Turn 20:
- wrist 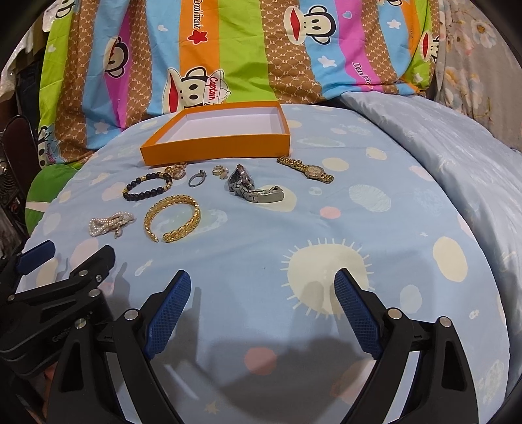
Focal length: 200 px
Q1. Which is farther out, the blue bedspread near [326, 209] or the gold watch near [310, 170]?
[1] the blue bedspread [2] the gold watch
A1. [2] the gold watch

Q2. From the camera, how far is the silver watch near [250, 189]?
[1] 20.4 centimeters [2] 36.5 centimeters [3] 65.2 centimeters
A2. [1] 20.4 centimeters

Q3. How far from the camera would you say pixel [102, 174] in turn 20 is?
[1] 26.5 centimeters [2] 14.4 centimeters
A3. [1] 26.5 centimeters

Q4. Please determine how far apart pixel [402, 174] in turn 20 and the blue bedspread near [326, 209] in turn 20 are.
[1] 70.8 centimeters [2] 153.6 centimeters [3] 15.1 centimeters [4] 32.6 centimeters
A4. [3] 15.1 centimeters

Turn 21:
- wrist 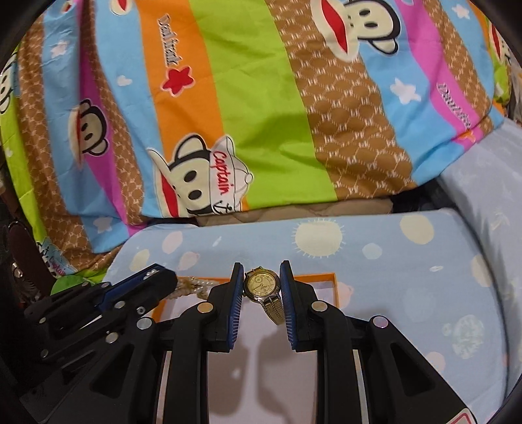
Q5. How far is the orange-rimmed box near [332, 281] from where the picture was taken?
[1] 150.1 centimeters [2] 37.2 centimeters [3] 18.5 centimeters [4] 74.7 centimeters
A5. [3] 18.5 centimeters

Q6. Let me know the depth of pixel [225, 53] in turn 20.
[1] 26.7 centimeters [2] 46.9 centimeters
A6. [2] 46.9 centimeters

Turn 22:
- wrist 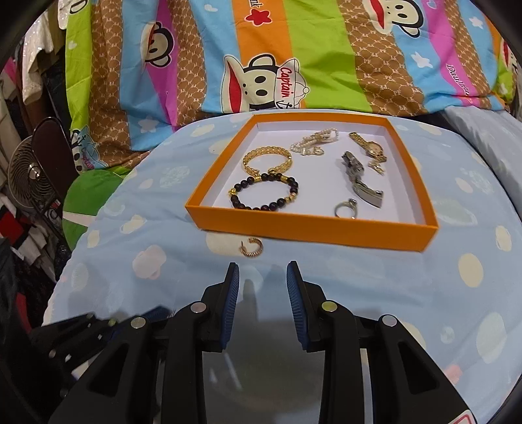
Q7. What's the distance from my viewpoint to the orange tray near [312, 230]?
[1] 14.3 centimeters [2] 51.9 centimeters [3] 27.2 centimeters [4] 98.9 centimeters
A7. [1] 14.3 centimeters

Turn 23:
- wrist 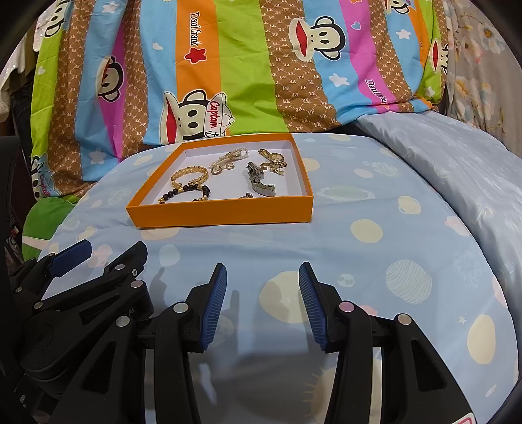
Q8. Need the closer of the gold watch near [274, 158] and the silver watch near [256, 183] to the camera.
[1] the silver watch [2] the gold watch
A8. [1] the silver watch

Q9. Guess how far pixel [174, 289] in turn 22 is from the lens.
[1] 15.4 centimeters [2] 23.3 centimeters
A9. [1] 15.4 centimeters

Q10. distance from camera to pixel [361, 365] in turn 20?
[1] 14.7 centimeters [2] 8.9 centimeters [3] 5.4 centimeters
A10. [2] 8.9 centimeters

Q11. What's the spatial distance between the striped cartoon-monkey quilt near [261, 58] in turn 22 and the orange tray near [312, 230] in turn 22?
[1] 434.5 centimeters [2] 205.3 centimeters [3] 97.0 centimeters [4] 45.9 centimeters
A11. [4] 45.9 centimeters

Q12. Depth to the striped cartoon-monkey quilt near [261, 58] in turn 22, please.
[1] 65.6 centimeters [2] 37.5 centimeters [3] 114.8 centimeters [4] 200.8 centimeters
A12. [2] 37.5 centimeters

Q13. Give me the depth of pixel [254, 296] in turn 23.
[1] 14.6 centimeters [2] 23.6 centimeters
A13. [1] 14.6 centimeters

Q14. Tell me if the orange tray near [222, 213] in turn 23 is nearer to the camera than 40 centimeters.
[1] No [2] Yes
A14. [2] Yes

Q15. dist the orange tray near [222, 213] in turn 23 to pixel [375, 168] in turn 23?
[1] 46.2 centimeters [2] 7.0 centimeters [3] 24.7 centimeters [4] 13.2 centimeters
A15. [3] 24.7 centimeters

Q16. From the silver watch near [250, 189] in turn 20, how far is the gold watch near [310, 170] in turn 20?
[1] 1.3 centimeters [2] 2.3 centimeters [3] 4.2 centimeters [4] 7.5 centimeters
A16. [4] 7.5 centimeters

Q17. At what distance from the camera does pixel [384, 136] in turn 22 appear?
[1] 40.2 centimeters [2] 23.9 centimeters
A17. [2] 23.9 centimeters

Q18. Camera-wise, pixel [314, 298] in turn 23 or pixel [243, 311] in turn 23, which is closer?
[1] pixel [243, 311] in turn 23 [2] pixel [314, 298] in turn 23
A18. [2] pixel [314, 298] in turn 23

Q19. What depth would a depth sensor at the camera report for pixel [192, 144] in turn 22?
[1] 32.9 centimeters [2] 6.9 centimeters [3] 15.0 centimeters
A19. [1] 32.9 centimeters

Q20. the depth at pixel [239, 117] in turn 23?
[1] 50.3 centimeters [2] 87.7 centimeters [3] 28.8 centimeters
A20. [1] 50.3 centimeters

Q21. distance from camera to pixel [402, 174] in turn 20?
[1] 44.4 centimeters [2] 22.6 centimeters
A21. [2] 22.6 centimeters

